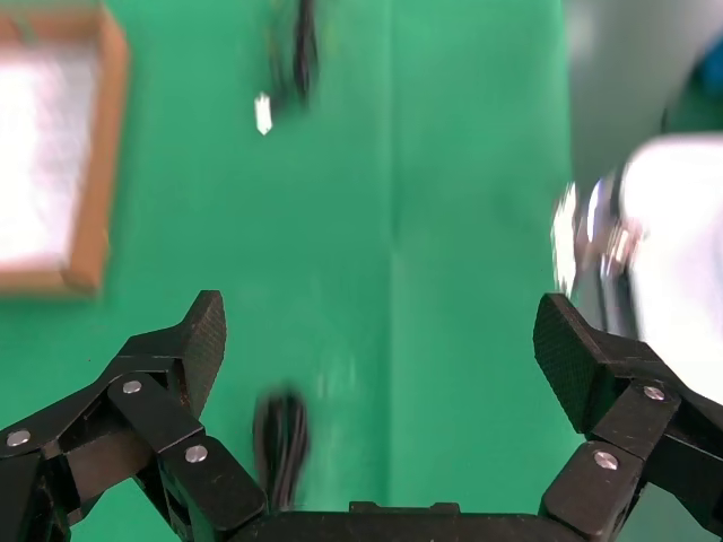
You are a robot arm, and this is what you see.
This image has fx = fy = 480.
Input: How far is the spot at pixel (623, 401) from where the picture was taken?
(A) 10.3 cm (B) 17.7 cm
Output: A
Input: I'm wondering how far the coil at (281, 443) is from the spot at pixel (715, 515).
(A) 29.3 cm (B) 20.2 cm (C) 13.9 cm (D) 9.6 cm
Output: A
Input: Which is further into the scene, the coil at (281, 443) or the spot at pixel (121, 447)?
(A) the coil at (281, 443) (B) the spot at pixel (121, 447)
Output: A
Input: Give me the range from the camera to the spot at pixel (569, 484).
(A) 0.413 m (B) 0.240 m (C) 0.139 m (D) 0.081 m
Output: D
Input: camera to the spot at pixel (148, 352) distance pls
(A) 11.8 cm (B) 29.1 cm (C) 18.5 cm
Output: A
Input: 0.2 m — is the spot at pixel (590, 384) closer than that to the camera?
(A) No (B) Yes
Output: B
